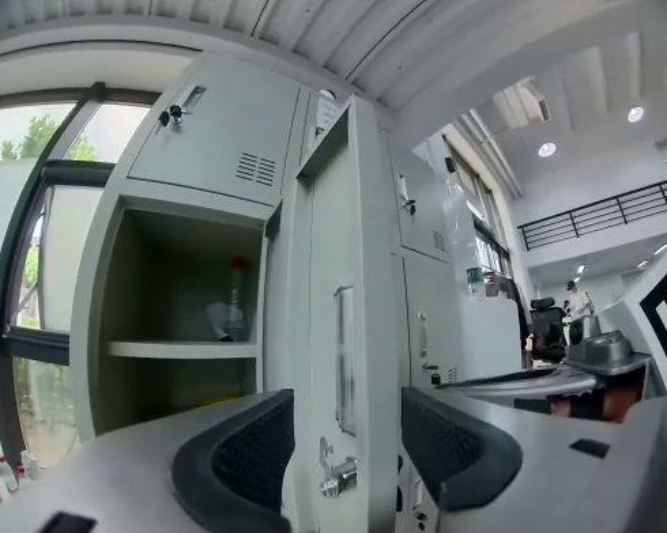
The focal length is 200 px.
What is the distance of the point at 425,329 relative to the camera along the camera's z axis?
1.591 ft

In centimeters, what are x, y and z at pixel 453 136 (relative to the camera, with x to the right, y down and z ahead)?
(242.9, -277.7, 356.6)

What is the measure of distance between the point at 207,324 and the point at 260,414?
564mm

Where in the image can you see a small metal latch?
[334, 472]

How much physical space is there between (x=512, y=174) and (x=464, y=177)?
6.457 feet

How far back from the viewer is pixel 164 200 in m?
0.26

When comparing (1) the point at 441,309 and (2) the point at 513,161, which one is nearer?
(1) the point at 441,309

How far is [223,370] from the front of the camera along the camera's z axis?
0.54 meters

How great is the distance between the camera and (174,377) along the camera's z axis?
460 millimetres

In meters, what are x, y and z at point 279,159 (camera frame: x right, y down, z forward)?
(-0.109, -0.216, 0.393)

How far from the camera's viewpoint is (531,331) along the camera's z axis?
180.8cm

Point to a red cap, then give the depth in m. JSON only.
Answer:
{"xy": [237, 264], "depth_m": 0.572}

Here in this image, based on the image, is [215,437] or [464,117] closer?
[215,437]

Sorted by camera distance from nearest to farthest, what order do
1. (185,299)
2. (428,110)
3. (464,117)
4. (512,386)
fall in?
(512,386) < (185,299) < (428,110) < (464,117)

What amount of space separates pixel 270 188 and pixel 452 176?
103.03 inches

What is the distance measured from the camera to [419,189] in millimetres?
671

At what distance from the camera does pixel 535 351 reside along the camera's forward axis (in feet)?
5.86

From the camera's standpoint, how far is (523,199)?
4.62m

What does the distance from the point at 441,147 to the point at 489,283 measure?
1.85 metres
